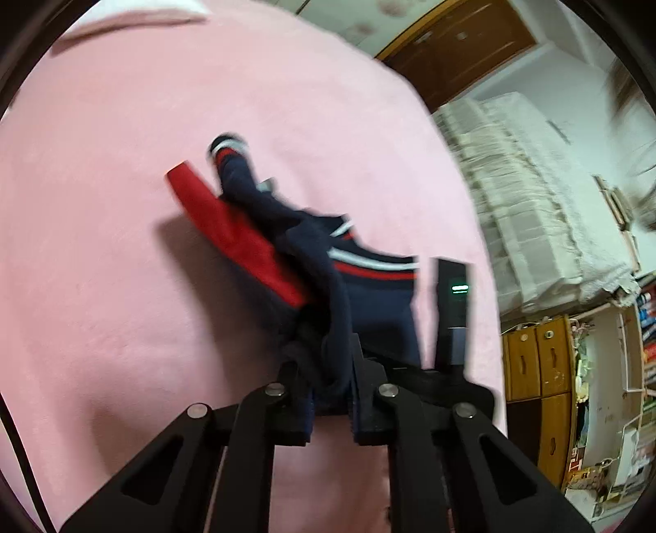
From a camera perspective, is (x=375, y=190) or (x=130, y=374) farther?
(x=375, y=190)

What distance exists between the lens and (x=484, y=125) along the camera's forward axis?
1153 millimetres

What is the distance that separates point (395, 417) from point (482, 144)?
1618 millimetres

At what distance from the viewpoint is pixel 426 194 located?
1.426 feet

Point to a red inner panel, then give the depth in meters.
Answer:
[234,238], 0.133 meters

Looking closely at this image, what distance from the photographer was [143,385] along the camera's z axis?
0.383 ft

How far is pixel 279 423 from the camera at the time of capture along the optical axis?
0.069m

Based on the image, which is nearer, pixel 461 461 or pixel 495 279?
pixel 461 461

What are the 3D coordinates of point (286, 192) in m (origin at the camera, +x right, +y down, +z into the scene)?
(-0.039, -0.086, 0.245)

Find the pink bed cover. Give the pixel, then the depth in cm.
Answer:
(123, 205), 14.0 cm

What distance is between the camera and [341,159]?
0.321 metres

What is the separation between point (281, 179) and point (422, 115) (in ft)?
2.742

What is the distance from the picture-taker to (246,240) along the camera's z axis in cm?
13.2

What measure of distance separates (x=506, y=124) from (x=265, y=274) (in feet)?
5.886

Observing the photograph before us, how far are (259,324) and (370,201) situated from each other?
224 mm

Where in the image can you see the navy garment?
(369, 304)

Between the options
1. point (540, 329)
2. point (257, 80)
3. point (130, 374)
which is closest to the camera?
point (130, 374)

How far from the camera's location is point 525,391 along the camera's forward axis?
808mm

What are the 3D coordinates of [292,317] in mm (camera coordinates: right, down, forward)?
(-17, 21, 133)

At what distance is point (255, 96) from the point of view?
10.85 inches
